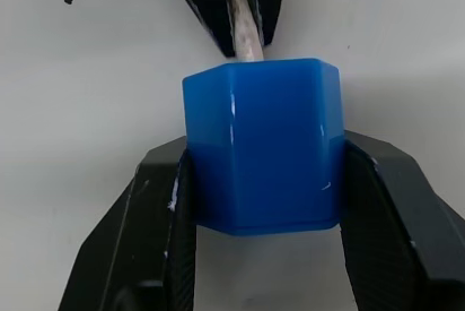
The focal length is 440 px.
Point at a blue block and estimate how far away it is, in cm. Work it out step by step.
Pixel: (262, 143)
Opposite edges: (259, 62), (272, 233)
Span in pixels = sqrt((272 - 259)**2 + (233 - 62)**2) = 171 px
True span ~ 3.0 cm
Distance = focal length * true span / span in pixels = 440 * 3.0 / 171 = 7.7 cm
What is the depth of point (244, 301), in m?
0.09
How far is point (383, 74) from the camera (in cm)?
10.2
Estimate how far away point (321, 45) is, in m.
0.10
